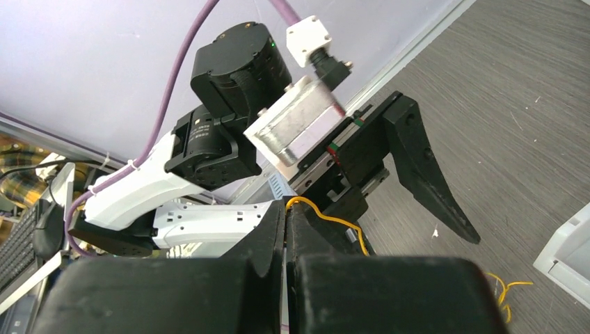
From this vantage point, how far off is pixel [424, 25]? 0.675 m
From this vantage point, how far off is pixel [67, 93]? 0.546 m
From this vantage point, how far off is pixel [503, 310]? 0.370 m
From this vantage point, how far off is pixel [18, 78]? 0.508 m
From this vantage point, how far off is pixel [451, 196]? 0.213 m
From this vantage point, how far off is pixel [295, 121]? 0.148 m
